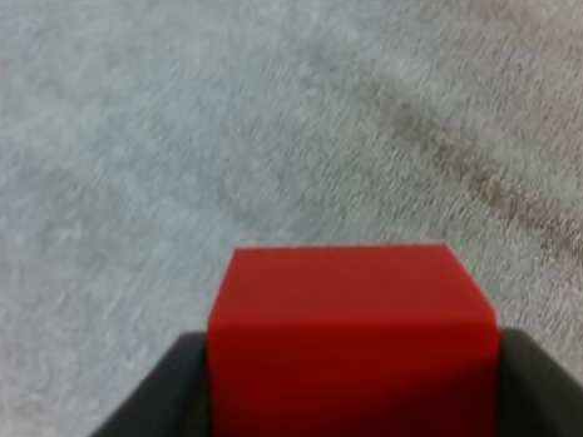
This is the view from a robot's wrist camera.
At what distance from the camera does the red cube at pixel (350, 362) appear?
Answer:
Maybe 11.3 cm.
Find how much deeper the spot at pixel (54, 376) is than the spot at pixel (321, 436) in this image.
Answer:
Close to 22.5 cm.
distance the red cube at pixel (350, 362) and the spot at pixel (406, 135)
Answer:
Somewhere around 22.8 cm.
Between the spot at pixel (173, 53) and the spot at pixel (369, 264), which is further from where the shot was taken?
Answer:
the spot at pixel (173, 53)
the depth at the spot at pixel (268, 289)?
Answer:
Roughly 12.7 cm.
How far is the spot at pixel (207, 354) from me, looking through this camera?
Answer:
The camera is 11.3 cm from the spot at pixel (207, 354).
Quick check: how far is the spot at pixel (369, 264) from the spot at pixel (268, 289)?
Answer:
Roughly 2.2 cm in a straight line.
